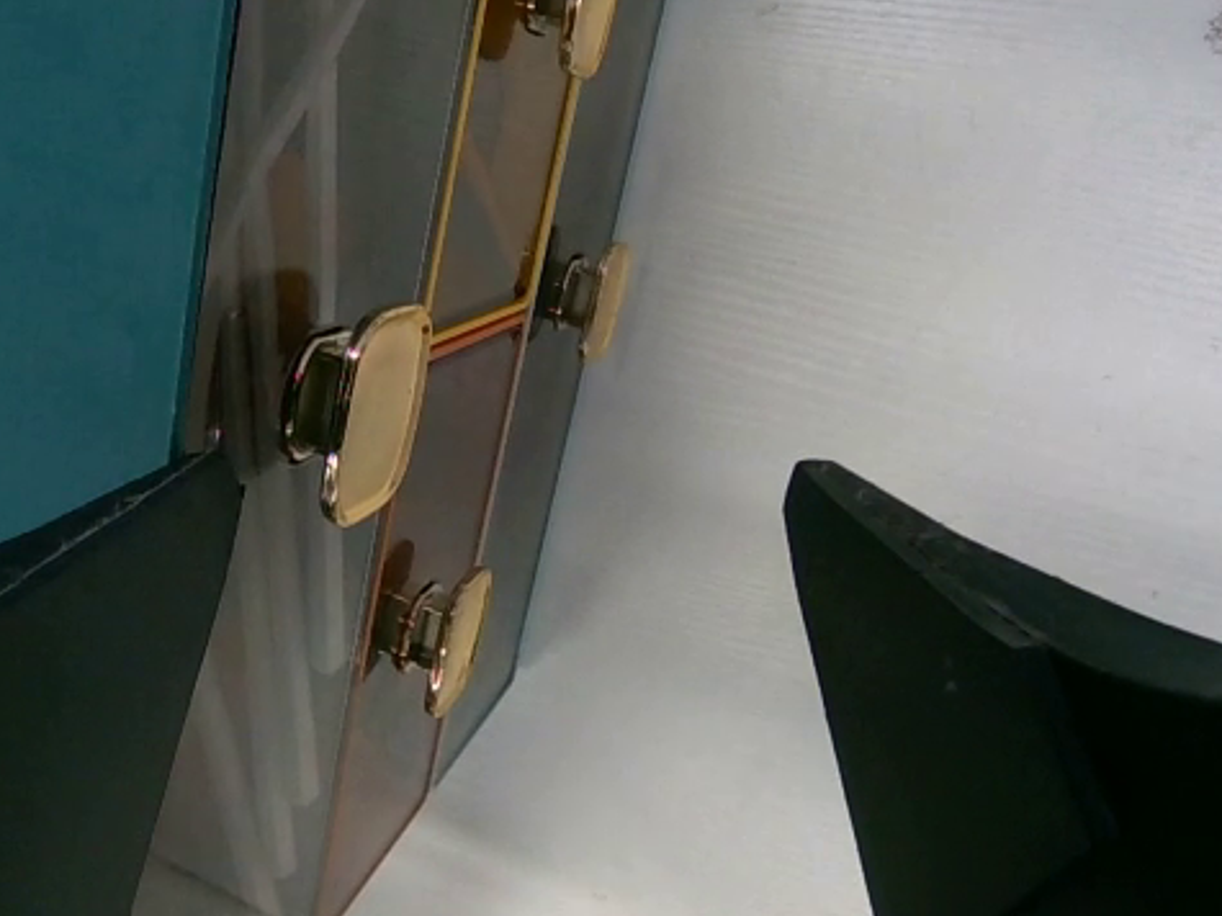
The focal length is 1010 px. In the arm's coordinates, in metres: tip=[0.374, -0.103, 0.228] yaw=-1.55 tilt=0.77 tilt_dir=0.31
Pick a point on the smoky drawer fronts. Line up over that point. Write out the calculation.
Smoky drawer fronts: at (407, 117)
Spot straight below the gripper: (699, 322)
Offset right in the image ≈ -0.030 m
Offset up in the image ≈ 0.056 m
Image right, in the arm's axes = (cos(yaw), sin(yaw)) = (cos(-1.55), sin(-1.55)) = (0.021, -1.000)
Image up, in the arm's axes = (-sin(yaw), cos(yaw)) = (1.000, 0.021)
Move = offset right × image right + offset up × image up = -0.030 × (0.021, -1.000) + 0.056 × (1.000, 0.021) = (0.055, 0.031) m
Target = tip + move = (0.374, -0.103) + (0.055, 0.031) = (0.429, -0.072) m
Distance to move = √(0.055² + 0.031²) = 0.063 m
Lined up before moving (within 0.02 m)? 0.063 ≥ 0.02, so no
